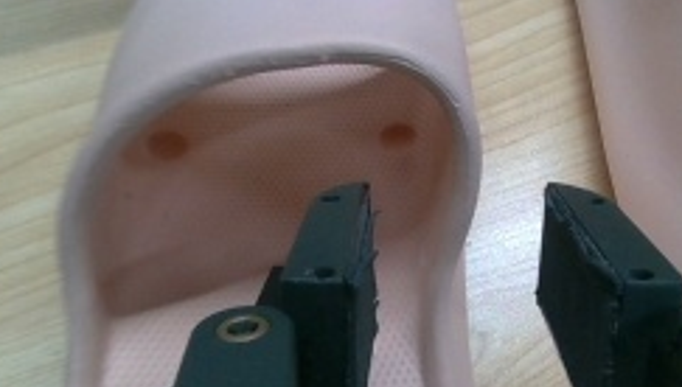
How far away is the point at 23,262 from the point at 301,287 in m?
0.13

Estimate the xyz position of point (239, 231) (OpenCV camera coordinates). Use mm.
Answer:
(-27, 11, 173)

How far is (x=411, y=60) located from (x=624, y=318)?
0.202 ft

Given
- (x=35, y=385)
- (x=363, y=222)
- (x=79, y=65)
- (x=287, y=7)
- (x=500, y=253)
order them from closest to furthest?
(x=363, y=222)
(x=287, y=7)
(x=35, y=385)
(x=500, y=253)
(x=79, y=65)

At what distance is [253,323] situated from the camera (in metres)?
0.08

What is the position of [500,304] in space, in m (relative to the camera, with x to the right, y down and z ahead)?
(0.048, 0.033, 0.175)

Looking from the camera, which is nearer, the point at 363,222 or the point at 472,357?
the point at 363,222

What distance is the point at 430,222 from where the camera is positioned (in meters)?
0.17

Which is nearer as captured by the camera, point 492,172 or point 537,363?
point 537,363

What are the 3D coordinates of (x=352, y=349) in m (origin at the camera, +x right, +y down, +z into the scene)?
(0.002, 0.020, 0.078)

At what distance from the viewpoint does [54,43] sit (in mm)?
223

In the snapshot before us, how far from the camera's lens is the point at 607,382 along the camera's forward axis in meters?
0.08

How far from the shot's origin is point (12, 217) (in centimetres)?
18.7

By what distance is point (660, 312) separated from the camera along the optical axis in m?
0.07

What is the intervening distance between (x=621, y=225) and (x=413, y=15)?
0.204ft

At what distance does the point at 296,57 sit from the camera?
10.8 cm

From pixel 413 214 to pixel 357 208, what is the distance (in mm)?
81

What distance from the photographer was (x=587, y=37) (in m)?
0.22

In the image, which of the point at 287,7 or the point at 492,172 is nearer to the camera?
the point at 287,7

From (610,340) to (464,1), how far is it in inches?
7.64

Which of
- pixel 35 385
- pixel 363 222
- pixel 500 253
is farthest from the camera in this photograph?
pixel 500 253

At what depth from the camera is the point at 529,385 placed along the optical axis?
16.2cm
